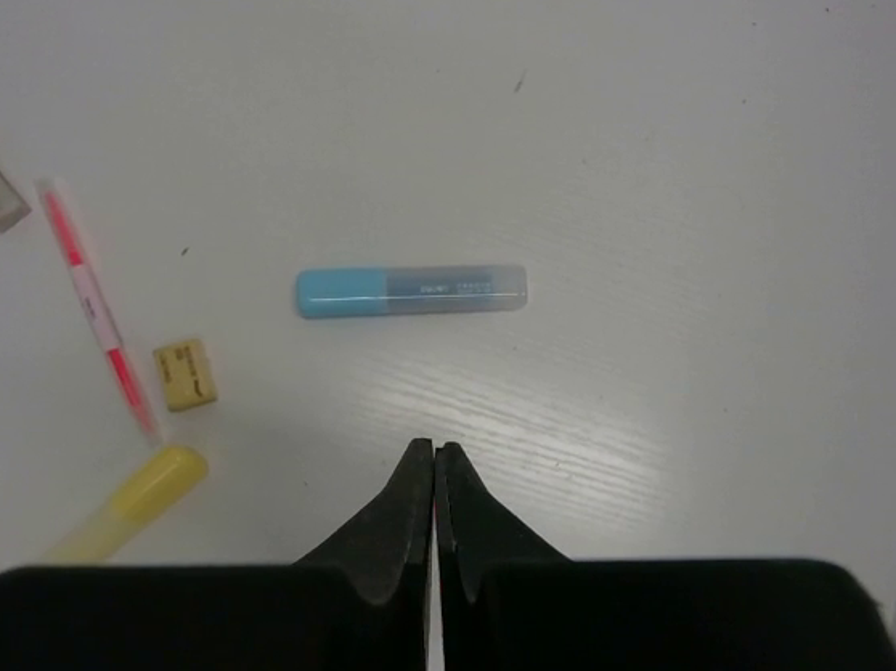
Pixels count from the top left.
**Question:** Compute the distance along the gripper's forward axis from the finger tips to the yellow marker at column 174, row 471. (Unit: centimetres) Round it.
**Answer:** I'd say 8 cm.

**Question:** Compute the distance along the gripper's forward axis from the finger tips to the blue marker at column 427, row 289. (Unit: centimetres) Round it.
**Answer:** I'd say 16 cm.

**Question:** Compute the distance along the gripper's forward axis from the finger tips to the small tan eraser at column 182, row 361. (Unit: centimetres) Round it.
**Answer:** I'd say 13 cm.

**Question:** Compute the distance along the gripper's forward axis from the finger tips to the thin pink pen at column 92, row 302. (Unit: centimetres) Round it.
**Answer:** I'd say 16 cm.

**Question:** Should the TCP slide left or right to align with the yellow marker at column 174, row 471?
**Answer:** Confirmed: left.

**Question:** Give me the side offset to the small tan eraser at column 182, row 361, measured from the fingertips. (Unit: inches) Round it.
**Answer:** Roughly 5 in to the left.

